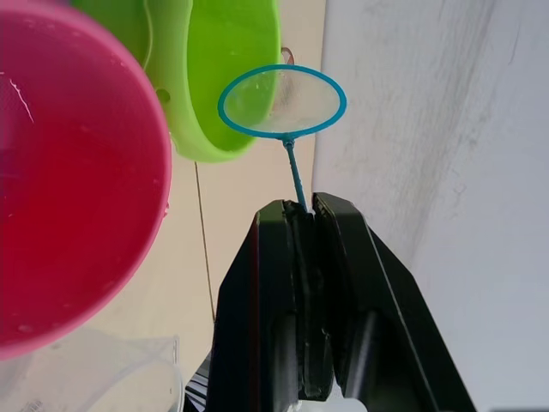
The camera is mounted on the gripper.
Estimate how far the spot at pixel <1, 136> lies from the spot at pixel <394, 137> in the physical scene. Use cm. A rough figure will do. 60cm
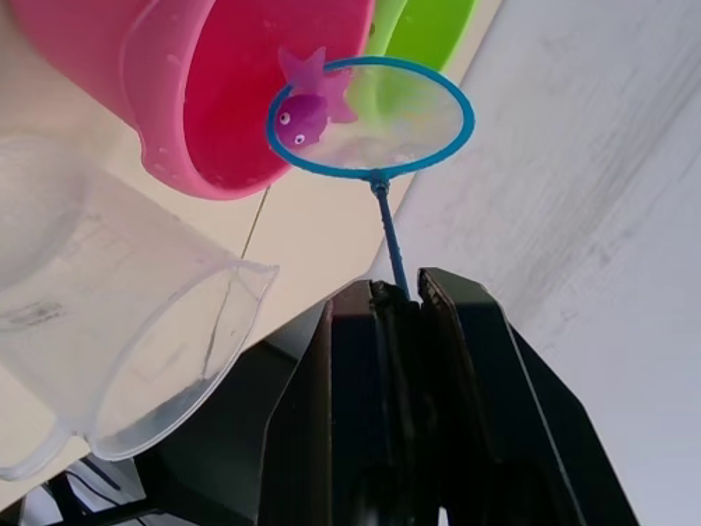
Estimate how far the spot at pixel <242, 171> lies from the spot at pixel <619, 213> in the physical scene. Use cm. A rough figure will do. 61cm
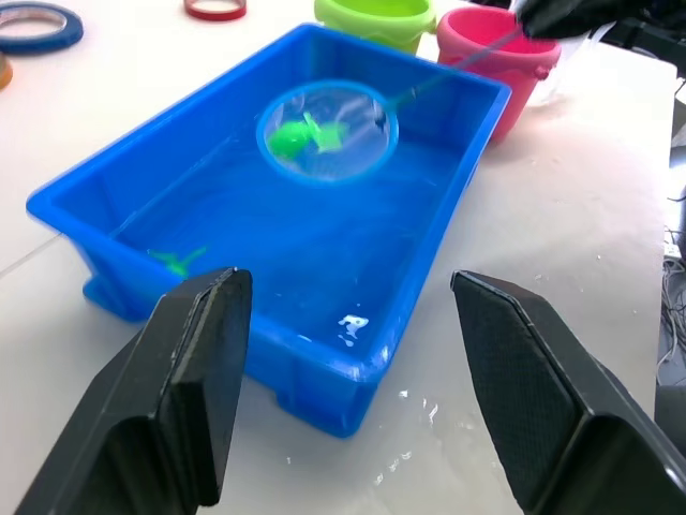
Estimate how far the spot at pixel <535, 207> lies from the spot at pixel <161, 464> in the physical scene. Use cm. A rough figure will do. 38cm
